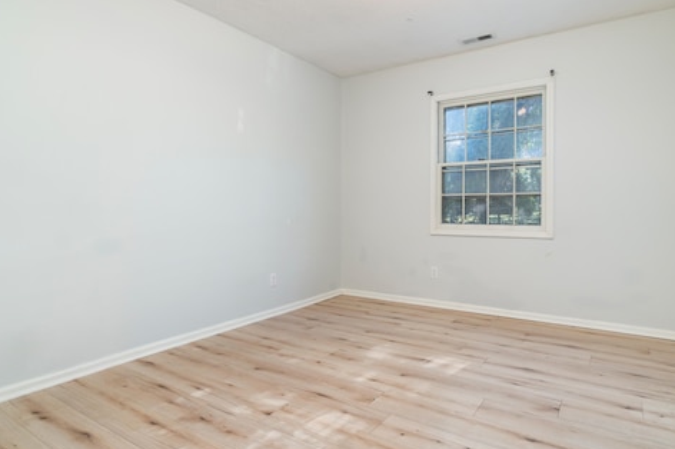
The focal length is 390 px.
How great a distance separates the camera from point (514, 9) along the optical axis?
3.00m

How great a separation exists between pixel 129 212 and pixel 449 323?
2.72 metres

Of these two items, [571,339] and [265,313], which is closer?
[571,339]

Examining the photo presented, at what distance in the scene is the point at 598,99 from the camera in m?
3.19

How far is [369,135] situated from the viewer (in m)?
4.63

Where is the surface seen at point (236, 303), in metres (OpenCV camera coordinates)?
(-0.88, 0.70, 3.63)

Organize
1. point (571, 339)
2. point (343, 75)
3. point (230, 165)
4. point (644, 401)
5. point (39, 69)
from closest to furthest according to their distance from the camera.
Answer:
point (644, 401) < point (39, 69) < point (571, 339) < point (230, 165) < point (343, 75)

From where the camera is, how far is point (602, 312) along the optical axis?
3.22 m

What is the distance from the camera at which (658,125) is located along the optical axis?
294 cm

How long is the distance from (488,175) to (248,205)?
2390 millimetres

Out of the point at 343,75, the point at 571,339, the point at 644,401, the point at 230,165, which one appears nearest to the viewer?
the point at 644,401

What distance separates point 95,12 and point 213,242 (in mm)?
1789

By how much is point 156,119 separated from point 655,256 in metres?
4.03

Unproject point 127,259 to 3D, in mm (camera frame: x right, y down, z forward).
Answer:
(-1428, 237, 2884)

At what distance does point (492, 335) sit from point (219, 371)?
2.09 m

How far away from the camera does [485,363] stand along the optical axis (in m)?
2.59

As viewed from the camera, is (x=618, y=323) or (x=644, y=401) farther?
(x=618, y=323)

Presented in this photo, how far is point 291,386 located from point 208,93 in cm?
240

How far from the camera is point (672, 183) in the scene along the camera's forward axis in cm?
290

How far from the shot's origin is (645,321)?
9.96ft

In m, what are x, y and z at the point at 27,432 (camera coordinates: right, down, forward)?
(-1.41, 0.95, 1.99)

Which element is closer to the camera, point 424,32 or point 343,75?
point 424,32

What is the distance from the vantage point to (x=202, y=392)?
2338 mm
